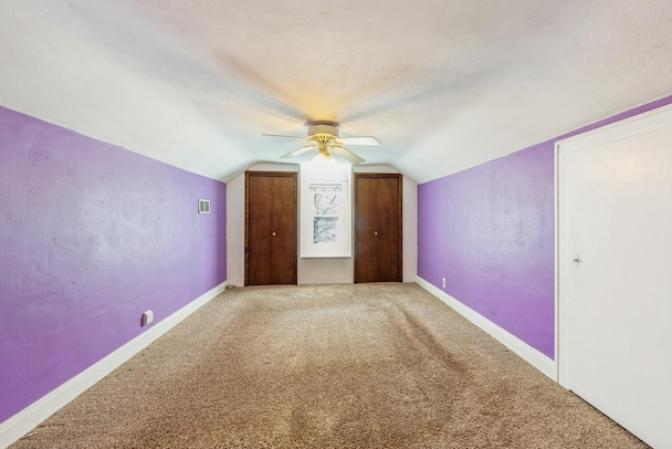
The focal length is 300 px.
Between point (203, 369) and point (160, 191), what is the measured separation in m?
1.90

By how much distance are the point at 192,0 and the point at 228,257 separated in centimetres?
455

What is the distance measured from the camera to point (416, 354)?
8.79ft

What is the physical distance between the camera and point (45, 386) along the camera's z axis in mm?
1827

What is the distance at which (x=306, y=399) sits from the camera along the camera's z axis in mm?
2007

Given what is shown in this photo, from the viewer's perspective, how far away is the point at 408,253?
570 cm

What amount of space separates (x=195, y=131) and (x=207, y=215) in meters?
1.83

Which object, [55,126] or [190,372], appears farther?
[190,372]

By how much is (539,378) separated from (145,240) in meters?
3.66

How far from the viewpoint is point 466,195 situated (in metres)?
3.78

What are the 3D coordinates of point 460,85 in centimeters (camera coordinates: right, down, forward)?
(88, -98, 209)

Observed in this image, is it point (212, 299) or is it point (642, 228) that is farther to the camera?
point (212, 299)

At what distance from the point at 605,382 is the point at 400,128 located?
262 centimetres

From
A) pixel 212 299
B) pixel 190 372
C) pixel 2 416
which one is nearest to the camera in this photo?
pixel 2 416

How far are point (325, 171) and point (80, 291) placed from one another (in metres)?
4.07

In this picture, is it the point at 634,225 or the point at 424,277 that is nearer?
the point at 634,225

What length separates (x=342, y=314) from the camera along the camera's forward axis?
384 cm

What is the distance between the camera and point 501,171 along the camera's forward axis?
9.91 ft

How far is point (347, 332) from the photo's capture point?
3232mm

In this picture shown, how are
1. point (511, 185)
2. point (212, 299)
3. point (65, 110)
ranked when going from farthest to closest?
point (212, 299), point (511, 185), point (65, 110)

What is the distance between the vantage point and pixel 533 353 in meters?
2.51

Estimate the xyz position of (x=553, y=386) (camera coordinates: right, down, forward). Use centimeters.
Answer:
(161, 120, 217)

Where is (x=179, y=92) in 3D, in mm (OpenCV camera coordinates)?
(-1148, -969, 2189)
